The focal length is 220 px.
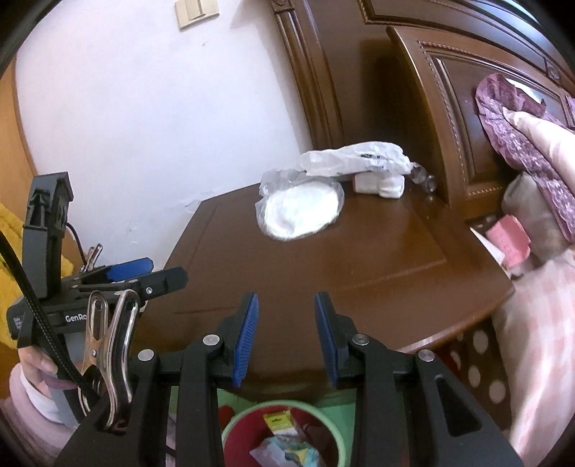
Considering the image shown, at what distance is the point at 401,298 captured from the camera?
18.2 cm

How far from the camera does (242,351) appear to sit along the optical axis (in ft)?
0.249

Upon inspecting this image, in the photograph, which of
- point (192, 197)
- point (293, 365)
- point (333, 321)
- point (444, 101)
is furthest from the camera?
point (192, 197)

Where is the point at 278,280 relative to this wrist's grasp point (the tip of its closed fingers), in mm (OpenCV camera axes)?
(-10, 7, 113)

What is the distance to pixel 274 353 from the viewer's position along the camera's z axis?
0.177 metres

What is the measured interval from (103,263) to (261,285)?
0.830 meters

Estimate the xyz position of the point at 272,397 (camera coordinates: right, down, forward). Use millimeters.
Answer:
(-26, 303, 353)

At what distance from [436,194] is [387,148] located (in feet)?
0.364

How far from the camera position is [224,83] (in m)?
0.355

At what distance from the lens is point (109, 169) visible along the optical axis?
0.445 meters

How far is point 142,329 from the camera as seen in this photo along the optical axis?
231 mm

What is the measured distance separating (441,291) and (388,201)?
0.166 meters

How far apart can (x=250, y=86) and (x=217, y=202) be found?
256 mm

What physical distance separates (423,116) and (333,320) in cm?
34.0

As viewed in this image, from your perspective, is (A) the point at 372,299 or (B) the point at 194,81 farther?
(B) the point at 194,81

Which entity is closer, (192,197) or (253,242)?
(253,242)

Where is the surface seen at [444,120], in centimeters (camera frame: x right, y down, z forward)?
(23.7, -18.1, 23.6)

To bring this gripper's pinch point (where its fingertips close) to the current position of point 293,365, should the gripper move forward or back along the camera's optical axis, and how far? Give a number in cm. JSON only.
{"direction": "forward", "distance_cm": 3.5}

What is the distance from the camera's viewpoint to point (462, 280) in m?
0.170

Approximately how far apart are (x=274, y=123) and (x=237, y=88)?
0.358 ft

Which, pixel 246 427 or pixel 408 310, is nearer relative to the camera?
pixel 408 310

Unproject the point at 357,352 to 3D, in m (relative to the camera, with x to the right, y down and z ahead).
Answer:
(0.026, 0.041, 0.072)

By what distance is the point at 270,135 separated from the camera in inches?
16.95

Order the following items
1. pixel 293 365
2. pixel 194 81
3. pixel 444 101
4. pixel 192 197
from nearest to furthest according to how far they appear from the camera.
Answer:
pixel 293 365, pixel 444 101, pixel 194 81, pixel 192 197

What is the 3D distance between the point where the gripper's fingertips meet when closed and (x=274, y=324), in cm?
8.5

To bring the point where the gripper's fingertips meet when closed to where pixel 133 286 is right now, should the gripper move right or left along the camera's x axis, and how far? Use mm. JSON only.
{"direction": "left", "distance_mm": 101}

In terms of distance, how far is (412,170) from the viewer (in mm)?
314
